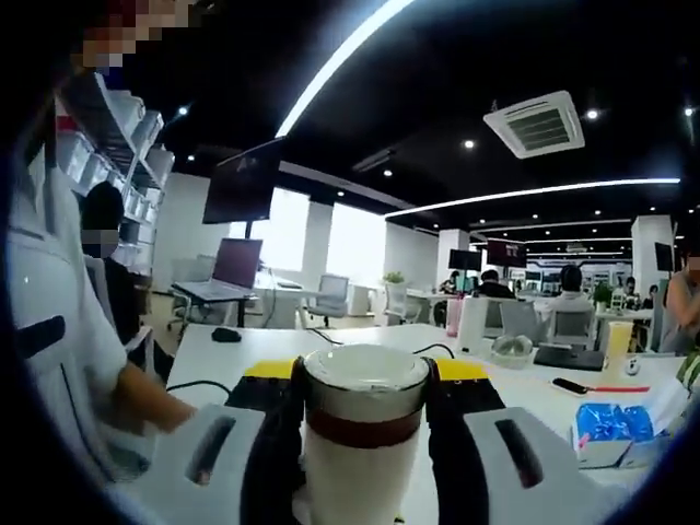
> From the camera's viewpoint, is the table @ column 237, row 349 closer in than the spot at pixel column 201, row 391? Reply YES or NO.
NO
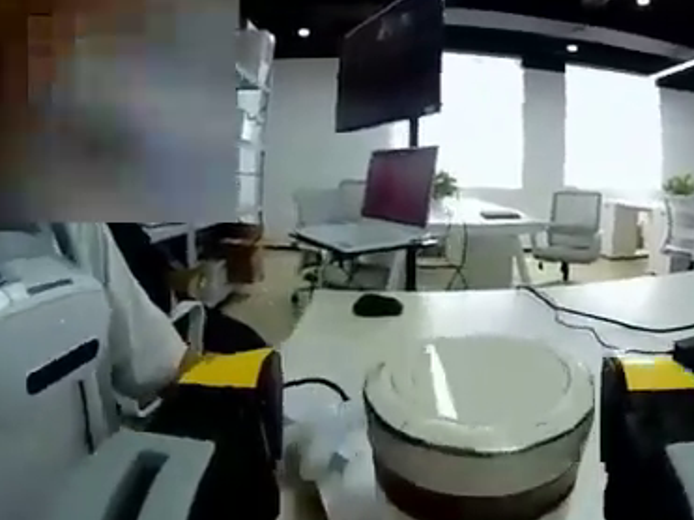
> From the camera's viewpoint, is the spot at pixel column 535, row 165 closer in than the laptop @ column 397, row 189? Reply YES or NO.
NO
